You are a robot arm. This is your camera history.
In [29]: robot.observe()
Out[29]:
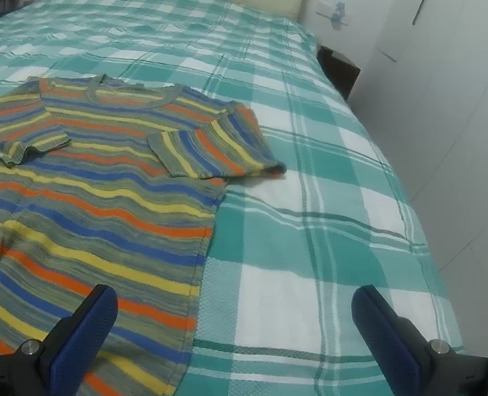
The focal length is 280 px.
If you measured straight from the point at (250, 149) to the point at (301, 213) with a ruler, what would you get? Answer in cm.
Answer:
11.8 centimeters
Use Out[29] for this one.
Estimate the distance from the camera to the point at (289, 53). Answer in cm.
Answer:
99.1 centimeters
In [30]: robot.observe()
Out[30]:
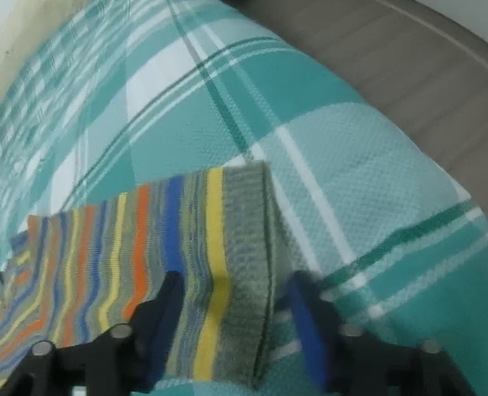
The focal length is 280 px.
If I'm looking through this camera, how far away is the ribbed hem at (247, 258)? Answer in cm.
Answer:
12.3 centimeters
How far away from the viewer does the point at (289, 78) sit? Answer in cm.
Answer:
15.4 centimeters
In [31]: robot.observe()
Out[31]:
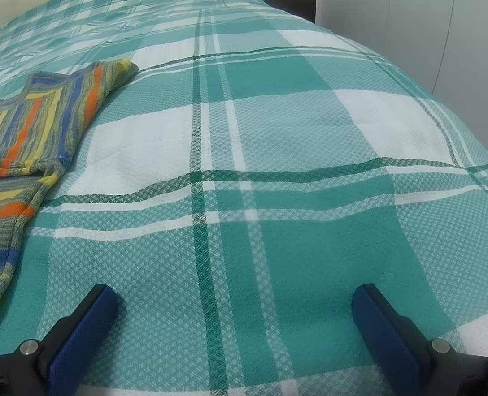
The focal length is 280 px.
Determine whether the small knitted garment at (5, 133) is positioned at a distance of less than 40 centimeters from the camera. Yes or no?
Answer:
yes
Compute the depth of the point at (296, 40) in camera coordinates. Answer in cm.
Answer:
27.2 centimeters
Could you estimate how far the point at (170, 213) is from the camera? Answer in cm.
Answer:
12.2 centimeters
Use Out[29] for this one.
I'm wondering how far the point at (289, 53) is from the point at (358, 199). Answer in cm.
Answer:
84.5 centimeters
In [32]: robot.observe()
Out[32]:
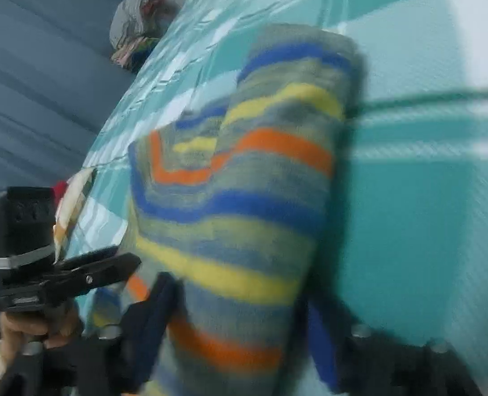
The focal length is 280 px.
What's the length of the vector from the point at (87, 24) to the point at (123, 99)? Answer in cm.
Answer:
138.5 centimeters
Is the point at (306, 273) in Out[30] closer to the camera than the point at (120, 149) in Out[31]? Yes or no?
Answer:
yes
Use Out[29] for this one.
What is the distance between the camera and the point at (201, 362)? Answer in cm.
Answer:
17.4 centimeters
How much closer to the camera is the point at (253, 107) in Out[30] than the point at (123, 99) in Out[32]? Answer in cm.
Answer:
89.1 centimeters
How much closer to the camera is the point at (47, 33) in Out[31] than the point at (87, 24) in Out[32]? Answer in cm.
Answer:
76.8 centimeters
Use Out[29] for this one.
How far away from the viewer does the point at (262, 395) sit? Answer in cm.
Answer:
16.6 centimeters
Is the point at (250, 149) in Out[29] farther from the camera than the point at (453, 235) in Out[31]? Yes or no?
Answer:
yes
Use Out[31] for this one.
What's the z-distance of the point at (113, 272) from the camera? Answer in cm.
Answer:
10.3 centimeters
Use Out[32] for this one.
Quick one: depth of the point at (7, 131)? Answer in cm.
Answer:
130.2 centimeters
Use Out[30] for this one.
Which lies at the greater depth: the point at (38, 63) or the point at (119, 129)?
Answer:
the point at (38, 63)
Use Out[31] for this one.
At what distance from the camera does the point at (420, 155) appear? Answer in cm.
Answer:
14.3 centimeters
